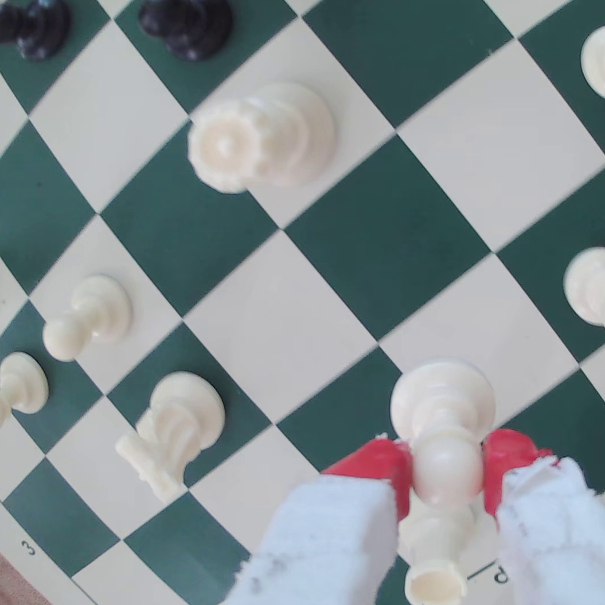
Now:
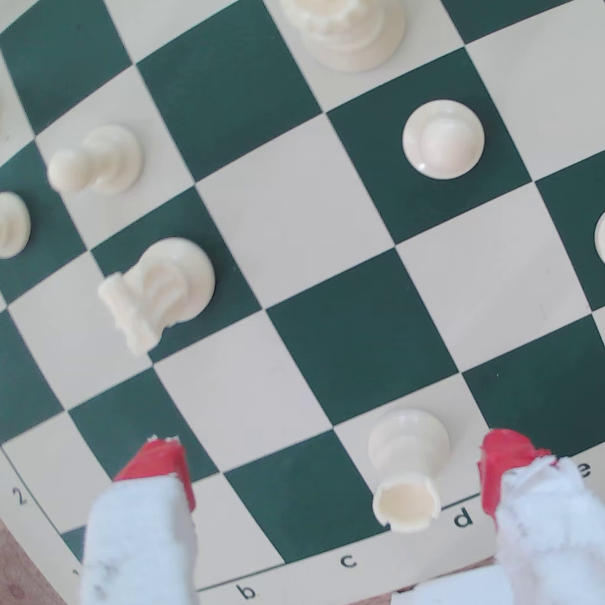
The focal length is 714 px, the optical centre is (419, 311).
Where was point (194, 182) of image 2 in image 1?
[181, 318]
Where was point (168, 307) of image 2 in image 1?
[184, 447]
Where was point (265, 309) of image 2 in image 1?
[275, 424]
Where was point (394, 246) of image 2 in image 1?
[377, 343]
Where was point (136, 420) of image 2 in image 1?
[186, 540]
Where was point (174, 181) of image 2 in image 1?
[163, 319]
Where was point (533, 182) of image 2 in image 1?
[494, 253]
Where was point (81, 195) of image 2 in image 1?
[83, 351]
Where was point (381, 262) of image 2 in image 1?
[369, 361]
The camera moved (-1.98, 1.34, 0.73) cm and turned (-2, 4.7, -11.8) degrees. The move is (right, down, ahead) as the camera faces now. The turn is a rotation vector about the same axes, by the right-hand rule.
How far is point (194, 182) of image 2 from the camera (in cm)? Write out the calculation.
Same point in image 1: (181, 318)
Lens distortion: too large to triangulate
Depth ≈ 16.4 cm
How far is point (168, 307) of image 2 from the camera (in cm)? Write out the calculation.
Same point in image 1: (184, 447)
Lens distortion: too large to triangulate
Depth ≈ 15.1 cm
